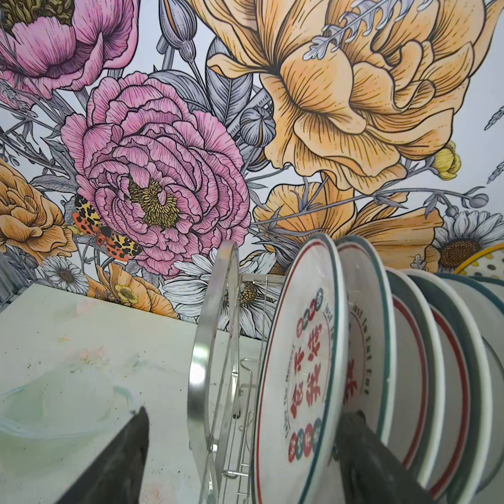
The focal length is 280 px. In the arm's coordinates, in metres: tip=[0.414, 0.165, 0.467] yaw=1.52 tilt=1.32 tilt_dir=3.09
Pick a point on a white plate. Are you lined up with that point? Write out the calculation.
White plate: at (300, 401)
Spot straight below the gripper: below the image
Error right in the image ≈ 0.050 m
Error up in the image ≈ 0.064 m
Image right, in the arm's axes = (cos(yaw), sin(yaw)) = (cos(1.52), sin(1.52)) = (0.051, 0.999)
Image up, in the arm's axes = (-sin(yaw), cos(yaw)) = (-0.999, 0.051)
Move = error right · image right + error up · image up = 0.050 · (0.051, 0.999) + 0.064 · (-0.999, 0.051) = (-0.061, 0.053) m
New position = tip + move = (0.414, 0.165) + (-0.061, 0.053) = (0.353, 0.218) m
Length of the move = √((-0.061)² + 0.053²) = 0.081 m
Lined up (within 0.02 m)? 0.081 ≥ 0.02, so no
